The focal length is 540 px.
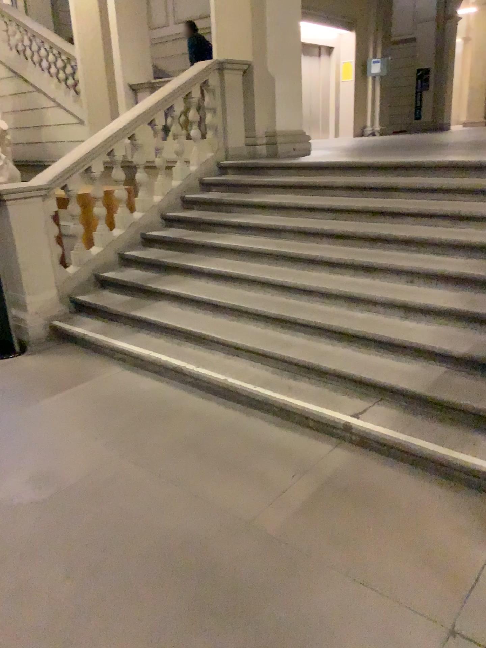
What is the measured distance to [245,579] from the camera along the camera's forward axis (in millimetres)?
2068

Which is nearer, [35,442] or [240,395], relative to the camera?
[35,442]

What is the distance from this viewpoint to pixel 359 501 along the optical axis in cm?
247

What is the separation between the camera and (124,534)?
2340 millimetres

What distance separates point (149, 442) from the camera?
3.02m

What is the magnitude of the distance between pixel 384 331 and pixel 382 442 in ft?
2.39

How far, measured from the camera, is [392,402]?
121 inches

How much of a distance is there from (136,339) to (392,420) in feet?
6.86

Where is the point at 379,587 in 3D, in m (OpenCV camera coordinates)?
(0.52, 1.01, 2.01)

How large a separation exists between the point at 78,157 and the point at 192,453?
10.5 feet

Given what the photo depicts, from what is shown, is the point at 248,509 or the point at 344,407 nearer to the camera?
the point at 248,509

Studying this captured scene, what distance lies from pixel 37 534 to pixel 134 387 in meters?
1.44

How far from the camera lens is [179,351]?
12.8 ft

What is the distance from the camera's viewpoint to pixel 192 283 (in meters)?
4.42

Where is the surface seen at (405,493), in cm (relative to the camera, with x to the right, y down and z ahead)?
(76, 83, 251)

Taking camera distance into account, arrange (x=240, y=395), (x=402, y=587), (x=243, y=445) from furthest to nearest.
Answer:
(x=240, y=395)
(x=243, y=445)
(x=402, y=587)

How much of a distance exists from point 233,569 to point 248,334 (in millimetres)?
1909

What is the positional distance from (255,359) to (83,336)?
156cm

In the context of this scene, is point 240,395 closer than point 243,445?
No

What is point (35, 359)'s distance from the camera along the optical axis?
14.1 ft

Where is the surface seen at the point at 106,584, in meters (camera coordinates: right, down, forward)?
(-0.53, 1.04, 2.08)

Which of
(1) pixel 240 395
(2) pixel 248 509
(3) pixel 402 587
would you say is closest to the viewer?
(3) pixel 402 587

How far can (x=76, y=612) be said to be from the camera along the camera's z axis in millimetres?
1963
